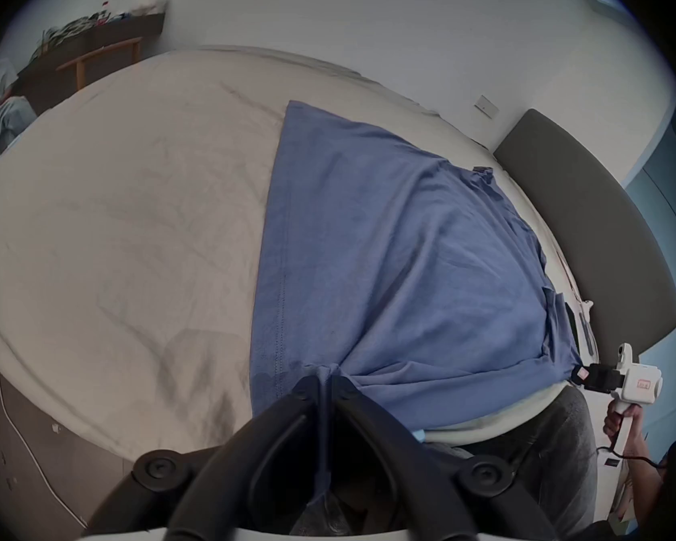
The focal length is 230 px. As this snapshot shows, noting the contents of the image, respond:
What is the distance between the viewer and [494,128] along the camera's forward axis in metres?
1.136

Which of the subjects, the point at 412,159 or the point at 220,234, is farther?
the point at 412,159

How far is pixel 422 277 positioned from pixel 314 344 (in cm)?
12.3

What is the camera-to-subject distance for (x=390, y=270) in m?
0.199

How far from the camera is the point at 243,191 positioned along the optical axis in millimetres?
180

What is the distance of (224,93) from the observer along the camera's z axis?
294 millimetres

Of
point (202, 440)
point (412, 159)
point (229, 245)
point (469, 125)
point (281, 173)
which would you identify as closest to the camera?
point (202, 440)

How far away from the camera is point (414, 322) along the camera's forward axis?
0.177 metres

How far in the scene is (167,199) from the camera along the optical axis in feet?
0.477

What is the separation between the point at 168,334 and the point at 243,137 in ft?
0.748

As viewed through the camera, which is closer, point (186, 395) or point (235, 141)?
point (186, 395)

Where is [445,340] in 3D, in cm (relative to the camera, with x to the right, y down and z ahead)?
(9.5, 6.0, 18.1)

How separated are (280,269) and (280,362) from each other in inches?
2.65

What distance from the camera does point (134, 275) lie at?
0.110 m

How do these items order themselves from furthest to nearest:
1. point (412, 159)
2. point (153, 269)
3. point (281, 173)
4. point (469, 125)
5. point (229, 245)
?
point (469, 125) > point (412, 159) > point (281, 173) > point (229, 245) > point (153, 269)

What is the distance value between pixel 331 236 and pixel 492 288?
8.47 inches

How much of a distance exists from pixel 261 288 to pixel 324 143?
0.746ft

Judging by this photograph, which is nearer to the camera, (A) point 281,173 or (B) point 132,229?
(B) point 132,229

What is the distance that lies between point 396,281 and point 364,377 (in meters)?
0.090

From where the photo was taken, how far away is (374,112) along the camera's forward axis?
49.9 cm

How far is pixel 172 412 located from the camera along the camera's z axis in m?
0.083

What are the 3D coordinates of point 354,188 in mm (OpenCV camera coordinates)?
(19, -94, 250)

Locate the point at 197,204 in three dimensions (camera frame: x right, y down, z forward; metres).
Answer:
(-0.110, -0.054, 0.154)
